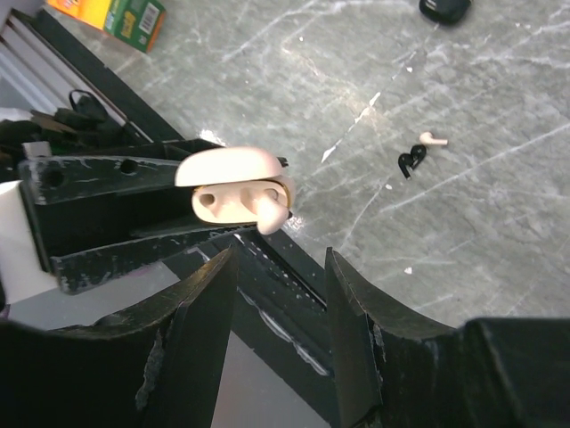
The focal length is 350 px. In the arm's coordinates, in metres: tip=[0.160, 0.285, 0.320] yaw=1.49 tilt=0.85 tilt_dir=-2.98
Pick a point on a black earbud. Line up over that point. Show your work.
Black earbud: pixel (411, 163)
Where the gripper would land: (354, 213)
Error right in the image ≈ 0.067 m
Error up in the image ≈ 0.061 m
Image right, in the arm's axes = (cos(yaw), sin(yaw)) = (cos(1.49), sin(1.49)) = (0.081, 0.997)
Image up, in the arm's axes = (-sin(yaw), cos(yaw)) = (-0.997, 0.081)
Move = error right · image right + error up · image up = 0.067 · (0.081, 0.997) + 0.061 · (-0.997, 0.081) = (-0.055, 0.072) m
Target = tip + move = (0.160, 0.285) + (-0.055, 0.072) = (0.105, 0.357) m
Length of the move = √((-0.055)² + 0.072²) = 0.091 m
Lined up to begin with (within 0.02 m)? 0.091 ≥ 0.02, so no
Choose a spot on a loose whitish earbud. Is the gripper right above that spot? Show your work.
Loose whitish earbud: pixel (430, 139)
Where the gripper would land: (354, 213)
Error right in the image ≈ 0.088 m
Error up in the image ≈ 0.088 m
Image right, in the arm's axes = (cos(yaw), sin(yaw)) = (cos(1.49), sin(1.49)) = (0.081, 0.997)
Image up, in the arm's axes = (-sin(yaw), cos(yaw)) = (-0.997, 0.081)
Move = error right · image right + error up · image up = 0.088 · (0.081, 0.997) + 0.088 · (-0.997, 0.081) = (-0.081, 0.095) m
Target = tip + move = (0.160, 0.285) + (-0.081, 0.095) = (0.079, 0.380) m
Length of the move = √((-0.081)² + 0.095²) = 0.125 m
Lined up (within 0.02 m)? 0.125 ≥ 0.02, so no
